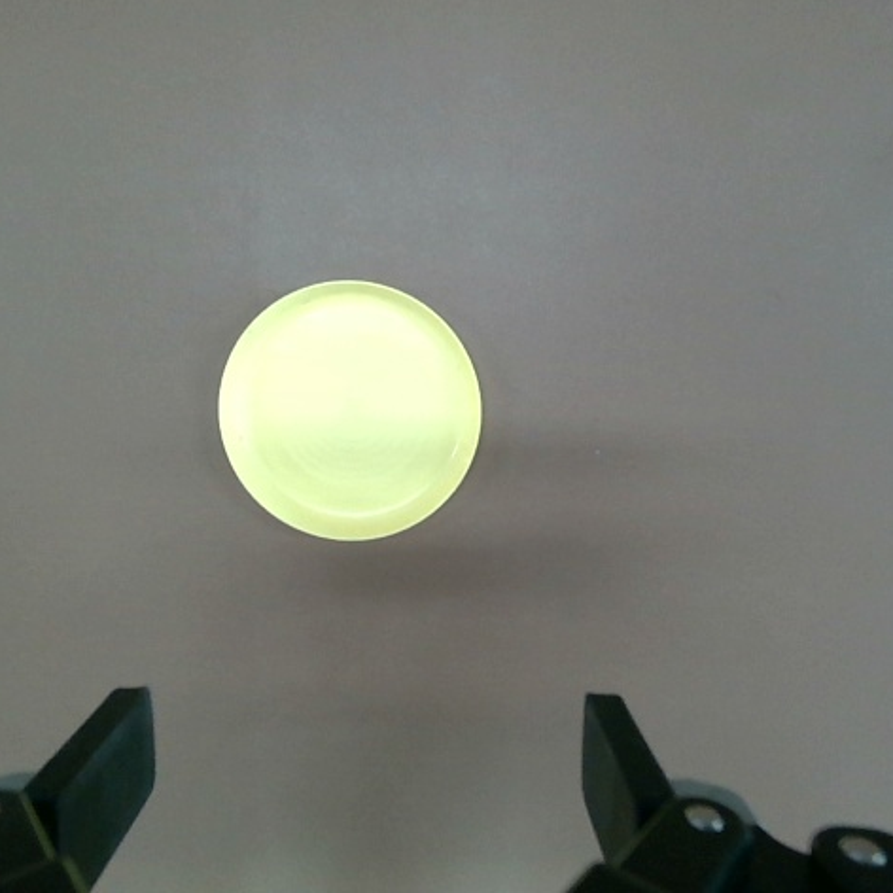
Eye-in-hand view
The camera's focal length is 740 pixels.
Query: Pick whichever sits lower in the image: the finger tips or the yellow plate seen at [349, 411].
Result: The finger tips
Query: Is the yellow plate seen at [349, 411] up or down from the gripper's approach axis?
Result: Up
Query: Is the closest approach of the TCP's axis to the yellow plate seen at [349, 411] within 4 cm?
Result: No
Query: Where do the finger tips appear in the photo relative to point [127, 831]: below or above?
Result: Above
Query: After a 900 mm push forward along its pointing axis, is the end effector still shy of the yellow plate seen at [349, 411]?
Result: No
